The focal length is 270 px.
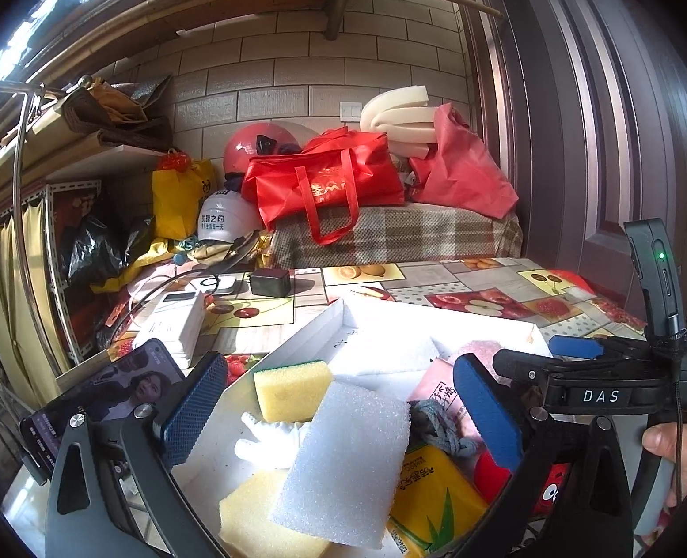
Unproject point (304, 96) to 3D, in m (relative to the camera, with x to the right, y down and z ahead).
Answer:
(-0.145, -0.694, 0.857)

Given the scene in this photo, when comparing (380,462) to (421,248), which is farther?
(421,248)

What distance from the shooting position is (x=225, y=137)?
86.5 centimetres

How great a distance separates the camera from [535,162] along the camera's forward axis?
2.126 ft

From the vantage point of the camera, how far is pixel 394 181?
69.6cm

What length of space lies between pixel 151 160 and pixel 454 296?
0.94 meters

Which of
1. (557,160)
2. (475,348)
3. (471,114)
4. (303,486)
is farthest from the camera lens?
(471,114)

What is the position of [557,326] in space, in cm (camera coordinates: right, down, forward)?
(33.1, 7.2, 32.1)

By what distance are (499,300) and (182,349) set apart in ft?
1.58

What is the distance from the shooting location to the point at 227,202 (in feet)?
2.40

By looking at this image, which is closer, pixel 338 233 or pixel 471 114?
pixel 338 233

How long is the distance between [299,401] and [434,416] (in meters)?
0.10

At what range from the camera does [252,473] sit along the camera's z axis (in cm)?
14.6

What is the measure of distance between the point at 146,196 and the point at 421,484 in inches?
45.14

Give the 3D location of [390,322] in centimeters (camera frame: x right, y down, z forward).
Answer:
(5.9, 5.4, 33.7)

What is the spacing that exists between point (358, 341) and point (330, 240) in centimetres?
39.9

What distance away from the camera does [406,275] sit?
0.54 metres

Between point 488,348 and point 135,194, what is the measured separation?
1167 millimetres

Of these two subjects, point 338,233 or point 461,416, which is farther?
point 338,233

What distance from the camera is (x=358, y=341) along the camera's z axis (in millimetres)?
318

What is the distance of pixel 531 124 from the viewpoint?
1.995 ft

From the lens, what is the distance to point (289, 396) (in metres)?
0.18

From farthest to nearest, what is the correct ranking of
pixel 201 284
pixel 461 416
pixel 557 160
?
pixel 557 160, pixel 201 284, pixel 461 416
